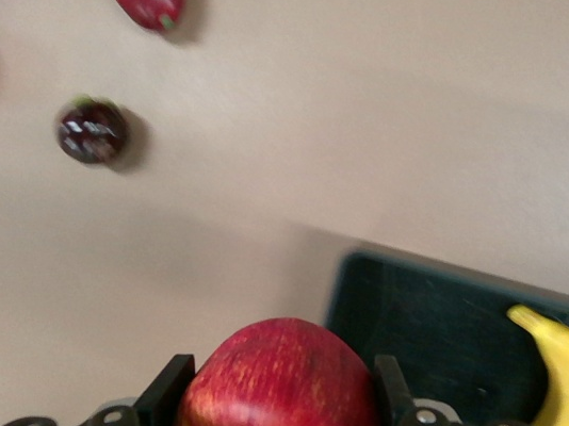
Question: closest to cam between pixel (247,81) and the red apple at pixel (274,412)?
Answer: The red apple at pixel (274,412)

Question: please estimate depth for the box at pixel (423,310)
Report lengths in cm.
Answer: ~37.3 centimeters

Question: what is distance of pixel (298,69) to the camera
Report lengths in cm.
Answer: ~37.9 centimeters

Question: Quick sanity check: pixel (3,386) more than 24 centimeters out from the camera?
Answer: Yes

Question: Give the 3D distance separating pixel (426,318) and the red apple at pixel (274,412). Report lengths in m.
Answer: ~0.295 meters

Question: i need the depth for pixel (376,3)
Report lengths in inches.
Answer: ~14.2 inches

